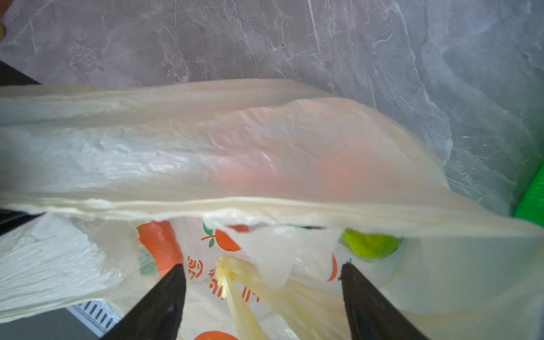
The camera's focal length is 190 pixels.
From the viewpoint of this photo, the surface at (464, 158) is 0.277 m away.
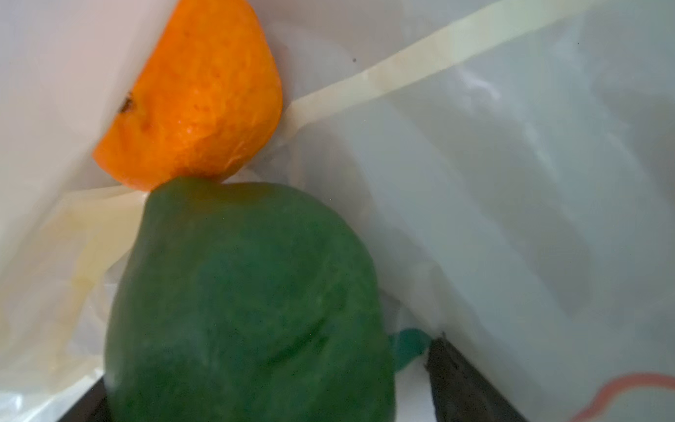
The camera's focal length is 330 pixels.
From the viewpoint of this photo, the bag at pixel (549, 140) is 0.086 m away.
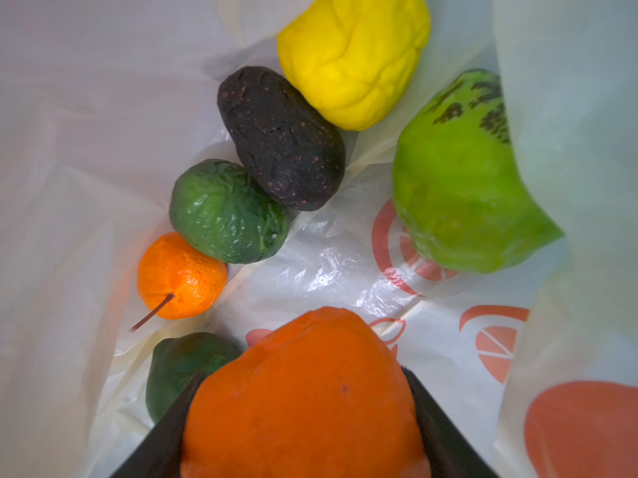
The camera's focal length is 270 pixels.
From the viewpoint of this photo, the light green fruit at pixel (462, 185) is 0.101 m away.
